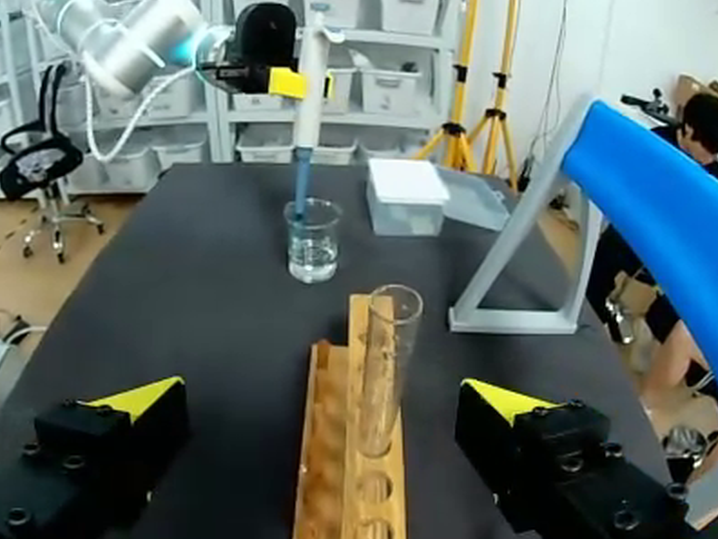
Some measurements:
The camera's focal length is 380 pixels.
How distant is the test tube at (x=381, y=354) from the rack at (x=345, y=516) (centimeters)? around 10.8 centimeters
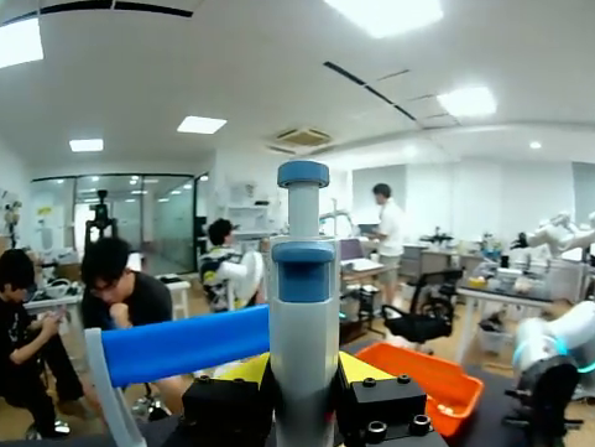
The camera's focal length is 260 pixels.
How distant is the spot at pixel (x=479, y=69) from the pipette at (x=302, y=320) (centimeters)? around 279.3 centimeters
